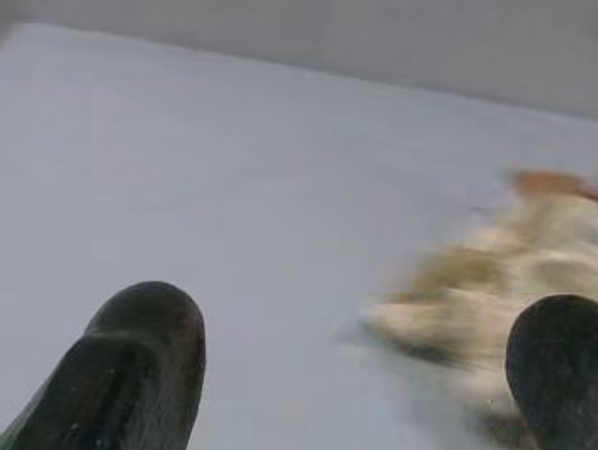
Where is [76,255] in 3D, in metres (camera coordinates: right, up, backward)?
(-0.093, -0.013, -0.285)

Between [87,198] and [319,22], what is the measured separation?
23.81 inches

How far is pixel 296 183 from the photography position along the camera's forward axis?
431 millimetres

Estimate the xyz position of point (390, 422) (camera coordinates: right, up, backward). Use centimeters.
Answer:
(3.0, -6.5, -22.1)

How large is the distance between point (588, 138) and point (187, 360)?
864mm

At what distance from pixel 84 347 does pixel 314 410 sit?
15.2 cm

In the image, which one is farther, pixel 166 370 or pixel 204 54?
pixel 204 54

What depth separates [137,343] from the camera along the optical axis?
3.06 inches

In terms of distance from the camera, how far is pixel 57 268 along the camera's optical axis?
0.272 m

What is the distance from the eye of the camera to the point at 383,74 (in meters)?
0.900

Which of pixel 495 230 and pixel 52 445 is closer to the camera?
pixel 52 445

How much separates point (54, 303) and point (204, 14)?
2.270 feet

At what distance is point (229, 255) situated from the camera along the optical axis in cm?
31.2

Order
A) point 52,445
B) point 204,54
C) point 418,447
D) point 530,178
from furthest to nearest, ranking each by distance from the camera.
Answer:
point 204,54 > point 530,178 > point 418,447 > point 52,445

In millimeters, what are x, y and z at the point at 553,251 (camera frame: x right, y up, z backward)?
(107, -11, -285)

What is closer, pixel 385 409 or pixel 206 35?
pixel 385 409

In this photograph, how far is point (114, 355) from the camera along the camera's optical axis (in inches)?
2.93

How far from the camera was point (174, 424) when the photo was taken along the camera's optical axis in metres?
0.084

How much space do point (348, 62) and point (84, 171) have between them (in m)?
0.577

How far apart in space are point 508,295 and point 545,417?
0.552 ft

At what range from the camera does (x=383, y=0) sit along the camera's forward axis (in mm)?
877

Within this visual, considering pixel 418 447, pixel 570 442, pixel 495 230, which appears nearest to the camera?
pixel 570 442

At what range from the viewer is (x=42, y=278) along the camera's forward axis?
26.3 cm
